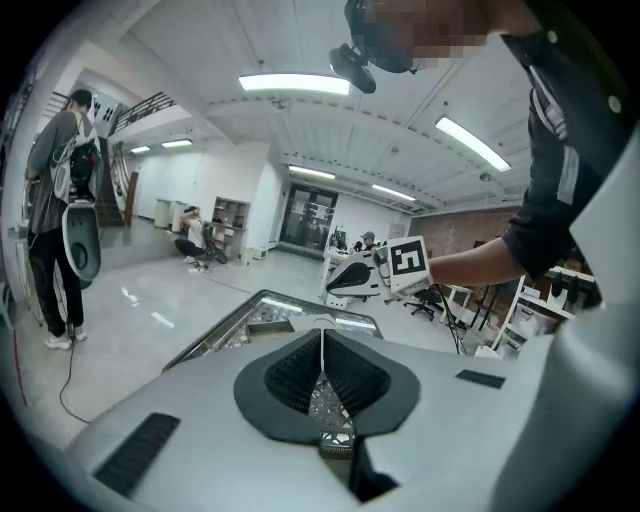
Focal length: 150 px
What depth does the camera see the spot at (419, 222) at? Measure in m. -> 4.59 metres
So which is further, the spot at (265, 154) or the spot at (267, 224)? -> the spot at (267, 224)
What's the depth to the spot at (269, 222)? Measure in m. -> 4.20 metres
